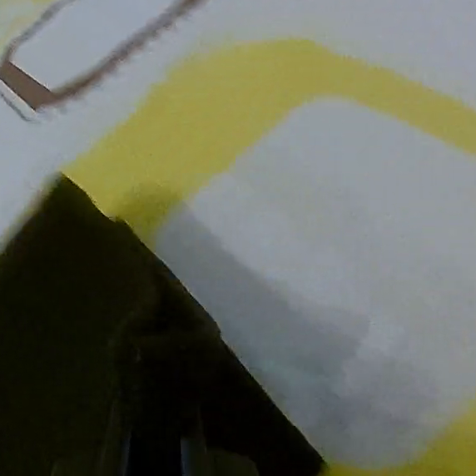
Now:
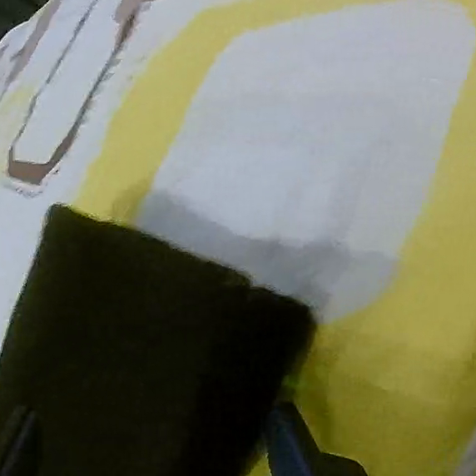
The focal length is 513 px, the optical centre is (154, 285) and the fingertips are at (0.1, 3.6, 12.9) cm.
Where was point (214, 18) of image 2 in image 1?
[307, 55]
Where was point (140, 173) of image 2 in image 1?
[171, 181]
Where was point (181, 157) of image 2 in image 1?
[228, 196]
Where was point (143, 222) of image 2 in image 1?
[162, 245]
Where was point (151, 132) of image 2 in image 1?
[198, 141]
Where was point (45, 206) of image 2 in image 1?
[41, 149]
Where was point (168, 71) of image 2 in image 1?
[236, 80]
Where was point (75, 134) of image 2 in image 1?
[97, 80]
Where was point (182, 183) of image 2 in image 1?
[222, 226]
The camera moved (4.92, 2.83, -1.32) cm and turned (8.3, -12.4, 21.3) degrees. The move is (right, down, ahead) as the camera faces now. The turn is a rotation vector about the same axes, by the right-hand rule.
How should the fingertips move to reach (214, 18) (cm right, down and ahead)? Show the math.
Match in image 1: (307, 55)
Lens distortion: significant, but it mostly cancels in the depth
With the camera's turn undone = (307, 55) rotated by (-8.3, 12.4, -21.3) degrees = (336, 66)
Disparity in x = 336 - 214 = 122 px
Pixels from centre = 336 - 154 = 182 px
Depth = (focal length * move right - pixels from centre * move ahead) / disparity = (513 * 4.92 - 182 * (-1.32)) / 122 = (2523.96 - (-240.24)) / 122 = 2764.2 / 122 = 22.7 cm
Right of the camera: about 2.9 cm
Down from the camera: about -13.2 cm
Offset = (right, down, depth) - fingertips = (2.9, -13.2, 22.7) - (0.1, 3.6, 12.9) = (2.8, -16.8, 9.8) cm
Would the fingertips close on that exact spot? no
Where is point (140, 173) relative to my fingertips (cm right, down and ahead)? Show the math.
Match in image 1: (171, 181)
Lens distortion: small
With the camera's turn undone = (171, 181) rotated by (-8.3, 12.4, -21.3) degrees = (255, 234)
Disparity in x = 255 - 140 = 115 px
Pixels from centre = 255 - 154 = 101 px
Depth = (focal length * move right - pixels from centre * move ahead) / disparity = (513 * 4.92 - 101 * (-1.32)) / 115 = (2523.96 - (-133.32)) / 115 = 2657.28 / 115 = 23.1 cm
Right of the camera = (x - centre x) * depth / focal length = (140 - 154) * 23.1 / 513 = -0.6 cm
Down from the camera = (y - centre y) * depth / focal length = (173 - 285) * 23.1 / 513 = -5.0 cm
Offset = (right, down, depth) - fingertips = (-0.6, -5.0, 23.1) - (0.1, 3.6, 12.9) = (-0.7, -8.6, 10.2) cm
Would the fingertips close on that exact spot? no
